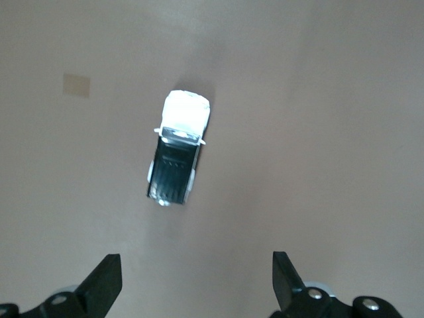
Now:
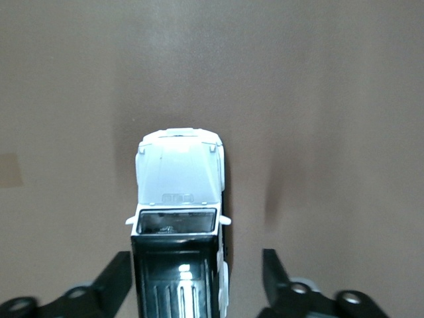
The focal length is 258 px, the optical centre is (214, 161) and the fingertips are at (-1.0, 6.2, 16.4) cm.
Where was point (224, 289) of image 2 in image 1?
[191, 180]
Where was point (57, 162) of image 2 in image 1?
[115, 91]
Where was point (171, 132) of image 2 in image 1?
[186, 93]
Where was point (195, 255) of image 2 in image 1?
[188, 150]
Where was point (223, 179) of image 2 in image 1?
[206, 124]
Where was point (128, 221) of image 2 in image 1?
[155, 130]
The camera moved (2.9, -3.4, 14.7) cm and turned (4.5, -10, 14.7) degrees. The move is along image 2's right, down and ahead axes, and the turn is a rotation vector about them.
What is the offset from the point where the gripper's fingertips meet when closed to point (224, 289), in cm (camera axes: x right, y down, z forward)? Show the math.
In image 1: (191, 180)
Lens distortion: small
Corrected for the turn = (191, 180) rotated by (-4.5, 10, -14.7) degrees = (244, 200)
Parallax in y = 200 − 289 = -89 px
Pixels from centre = 200 − 161 = 39 px
Depth = (focal length × move down − pixels from centre × move ahead) / parallax = (258 × (-3.4) − 39 × 14.7) / (-89) = (-877.2 − 573.3) / (-89) = -1450.5 / (-89) = 16.3 cm
Right of the camera = (x − centre x) × depth / focal length = (224 − 214) × 16.3 / 258 = 0.6 cm
Down from the camera = (y − centre y) × depth / focal length = (289 − 161) × 16.3 / 258 = 8.1 cm
From the fingertips = (right, down, depth) − fingertips = (0.6, 8.1, 16.3) − (-1.0, 6.2, 16.4) = (1.6, 1.9, -0.1) cm
Between the fingers? no
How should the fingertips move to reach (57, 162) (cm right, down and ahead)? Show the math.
In image 1: (115, 91)
Lens distortion: small
Corrected for the turn = (115, 91) rotated by (-4.5, 10, -14.7) degrees = (154, 135)
Parallax in x = 154 − 57 = 97 px
Pixels from centre = 154 − 214 = -60 px
Depth = (focal length × move right − pixels from centre × move ahead) / parallax = (258 × 2.9 − (-60) × 14.7) / 97 = (748.2 − (-882)) / 97 = 1630.2 / 97 = 16.8 cm
Right of the camera = (x − centre x) × depth / focal length = (57 − 214) × 16.8 / 258 = -10.2 cm
Down from the camera = (y − centre y) × depth / focal length = (162 − 161) × 16.8 / 258 = 0.1 cm
From the fingertips = (right, down, depth) − fingertips = (-10.2, 0.1, 16.8) − (-1.0, 6.2, 16.4) = (-9.2, -6.1, 0.4) cm
Between the fingers? no
